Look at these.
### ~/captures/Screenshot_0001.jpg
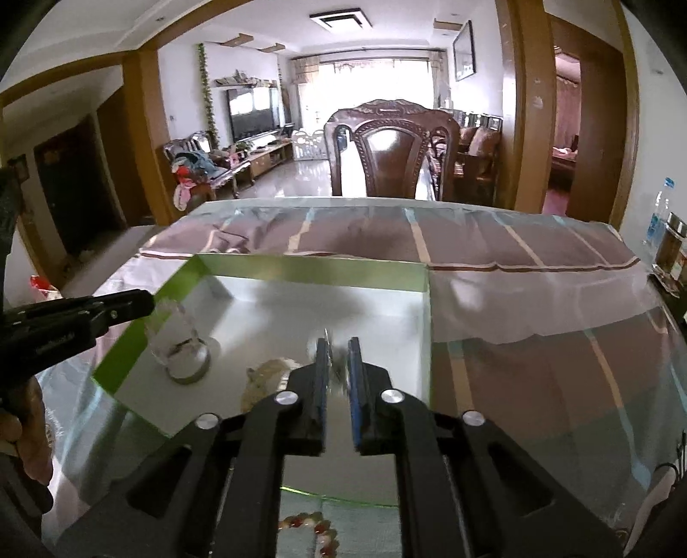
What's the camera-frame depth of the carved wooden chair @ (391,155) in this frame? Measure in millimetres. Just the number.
777

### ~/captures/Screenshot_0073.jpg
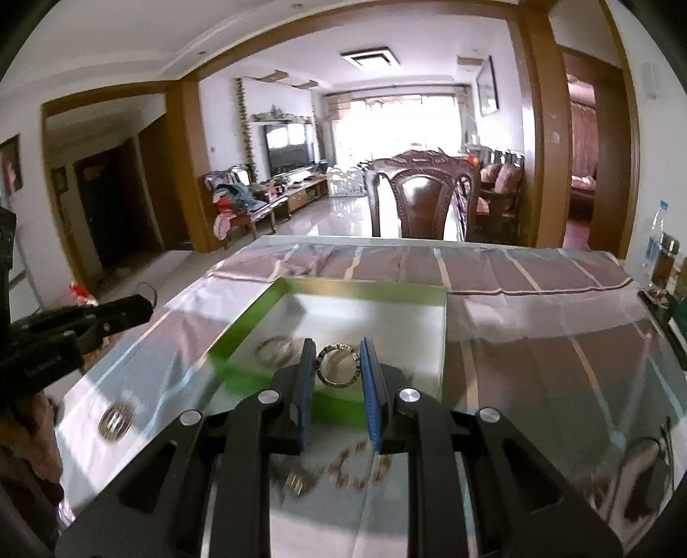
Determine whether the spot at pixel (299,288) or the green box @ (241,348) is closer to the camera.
green box @ (241,348)

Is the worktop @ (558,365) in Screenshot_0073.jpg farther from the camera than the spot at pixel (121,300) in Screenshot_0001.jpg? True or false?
True.

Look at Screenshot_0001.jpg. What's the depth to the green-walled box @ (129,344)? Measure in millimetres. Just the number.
197

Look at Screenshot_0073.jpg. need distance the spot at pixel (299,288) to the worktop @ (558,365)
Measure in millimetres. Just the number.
437

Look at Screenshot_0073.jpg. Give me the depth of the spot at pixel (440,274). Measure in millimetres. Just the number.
528

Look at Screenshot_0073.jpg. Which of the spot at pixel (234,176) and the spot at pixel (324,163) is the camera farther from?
spot at pixel (324,163)

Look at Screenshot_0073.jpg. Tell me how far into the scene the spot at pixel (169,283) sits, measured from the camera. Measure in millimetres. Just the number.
2504

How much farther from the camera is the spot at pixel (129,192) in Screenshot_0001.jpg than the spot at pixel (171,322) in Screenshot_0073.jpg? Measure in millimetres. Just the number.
2222

